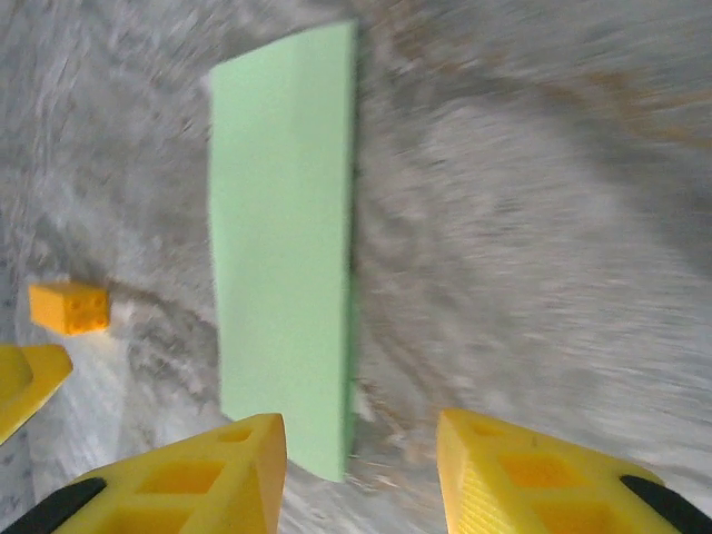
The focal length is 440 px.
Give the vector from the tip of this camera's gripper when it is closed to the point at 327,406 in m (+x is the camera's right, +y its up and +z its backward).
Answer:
(-0.015, -0.031, -0.115)

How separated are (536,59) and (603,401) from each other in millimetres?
109

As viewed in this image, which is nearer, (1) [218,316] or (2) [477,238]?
(2) [477,238]

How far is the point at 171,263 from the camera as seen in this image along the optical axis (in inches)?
11.12

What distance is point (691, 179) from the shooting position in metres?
0.115

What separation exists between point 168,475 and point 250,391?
0.590 feet

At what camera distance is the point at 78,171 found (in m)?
0.360

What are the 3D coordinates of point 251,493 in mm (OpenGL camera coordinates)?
(-17, -36, -68)

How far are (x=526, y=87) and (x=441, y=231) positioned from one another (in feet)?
0.182

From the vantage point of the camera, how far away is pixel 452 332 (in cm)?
16.3

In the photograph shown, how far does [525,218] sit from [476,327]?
0.139 ft

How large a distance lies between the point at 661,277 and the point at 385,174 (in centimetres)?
10.0

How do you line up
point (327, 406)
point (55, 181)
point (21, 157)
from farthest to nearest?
1. point (21, 157)
2. point (55, 181)
3. point (327, 406)

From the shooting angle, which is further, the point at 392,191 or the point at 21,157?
the point at 21,157

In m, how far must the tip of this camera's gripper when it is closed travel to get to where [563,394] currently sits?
0.082

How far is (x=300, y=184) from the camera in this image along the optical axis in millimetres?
203

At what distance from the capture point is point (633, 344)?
0.127 metres

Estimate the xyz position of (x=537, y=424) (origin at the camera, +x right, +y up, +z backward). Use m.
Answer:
(0.062, -0.054, -0.147)

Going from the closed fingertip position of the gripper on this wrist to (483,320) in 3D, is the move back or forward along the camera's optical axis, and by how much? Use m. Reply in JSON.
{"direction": "forward", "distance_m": 0.062}

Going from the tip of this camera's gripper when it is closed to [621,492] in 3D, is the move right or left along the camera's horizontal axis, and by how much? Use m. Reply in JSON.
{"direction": "right", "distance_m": 0.035}

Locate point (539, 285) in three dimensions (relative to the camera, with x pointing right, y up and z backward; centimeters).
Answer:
(6.0, -0.6, -14.2)

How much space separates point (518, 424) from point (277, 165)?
154 mm

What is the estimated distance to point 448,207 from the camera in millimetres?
159

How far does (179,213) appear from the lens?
0.887ft

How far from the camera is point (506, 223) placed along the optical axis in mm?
147

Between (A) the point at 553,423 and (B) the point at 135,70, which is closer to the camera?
(A) the point at 553,423

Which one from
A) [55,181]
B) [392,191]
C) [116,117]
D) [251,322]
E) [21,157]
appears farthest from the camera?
[21,157]
